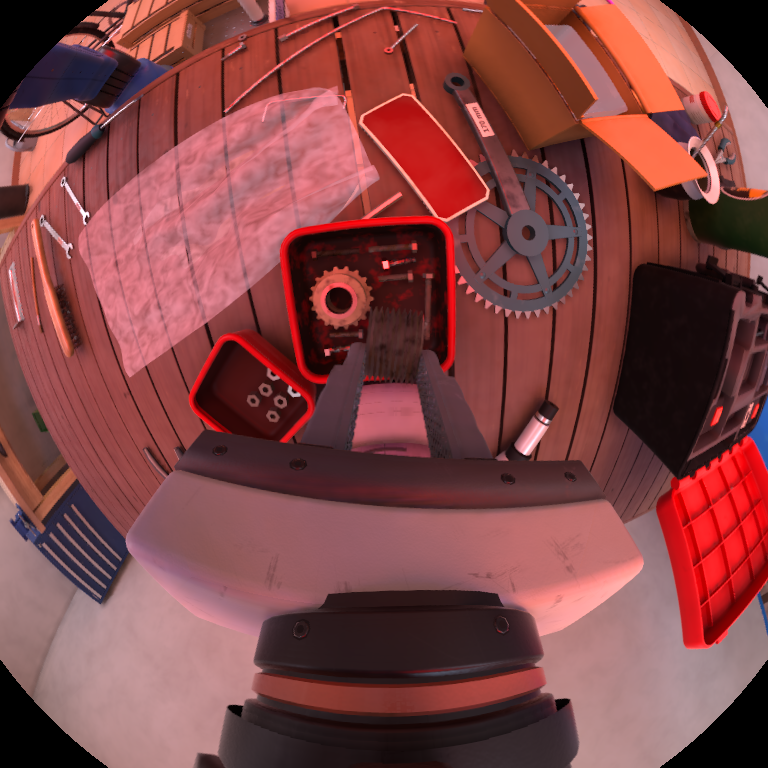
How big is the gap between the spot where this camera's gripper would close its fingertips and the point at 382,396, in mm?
73

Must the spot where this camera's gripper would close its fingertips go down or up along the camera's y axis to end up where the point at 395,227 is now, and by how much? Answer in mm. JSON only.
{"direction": "up", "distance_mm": 119}

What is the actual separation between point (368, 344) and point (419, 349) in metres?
0.035

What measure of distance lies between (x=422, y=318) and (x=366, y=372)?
5.5 centimetres

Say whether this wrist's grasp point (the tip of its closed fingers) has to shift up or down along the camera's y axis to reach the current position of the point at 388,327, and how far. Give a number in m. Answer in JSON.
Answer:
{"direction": "up", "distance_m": 0.022}

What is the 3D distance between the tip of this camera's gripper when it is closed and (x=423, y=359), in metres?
0.030

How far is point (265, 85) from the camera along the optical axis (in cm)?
15.9

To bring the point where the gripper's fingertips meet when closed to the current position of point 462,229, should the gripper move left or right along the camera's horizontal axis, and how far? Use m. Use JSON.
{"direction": "right", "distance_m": 0.070}

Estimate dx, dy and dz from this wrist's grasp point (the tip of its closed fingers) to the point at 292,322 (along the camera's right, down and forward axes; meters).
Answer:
(-0.085, -0.037, 0.027)

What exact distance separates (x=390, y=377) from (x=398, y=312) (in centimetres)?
4.7

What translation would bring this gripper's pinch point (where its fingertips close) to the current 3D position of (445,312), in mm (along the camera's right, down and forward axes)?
(50, -48, 40)

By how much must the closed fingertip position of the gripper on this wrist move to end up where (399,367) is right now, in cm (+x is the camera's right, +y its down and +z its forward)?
(0.5, 0.5, -1.1)

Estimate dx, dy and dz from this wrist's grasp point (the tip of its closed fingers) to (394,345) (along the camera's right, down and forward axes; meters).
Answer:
(0.001, -0.010, -0.017)

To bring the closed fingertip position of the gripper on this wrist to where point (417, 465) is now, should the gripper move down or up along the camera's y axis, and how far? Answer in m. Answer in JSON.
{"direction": "down", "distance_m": 0.039}

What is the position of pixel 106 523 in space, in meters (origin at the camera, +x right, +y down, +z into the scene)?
(-2.017, 1.014, 1.176)

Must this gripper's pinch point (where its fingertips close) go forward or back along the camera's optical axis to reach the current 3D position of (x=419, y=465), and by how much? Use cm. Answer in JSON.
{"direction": "back", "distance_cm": 13.1}

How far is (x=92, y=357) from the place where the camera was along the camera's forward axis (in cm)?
29.3

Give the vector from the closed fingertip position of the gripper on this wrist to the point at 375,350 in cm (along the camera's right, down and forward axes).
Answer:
(-1.2, -0.6, -1.5)

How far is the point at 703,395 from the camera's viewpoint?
15.6 cm

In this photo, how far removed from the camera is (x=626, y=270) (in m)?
0.242
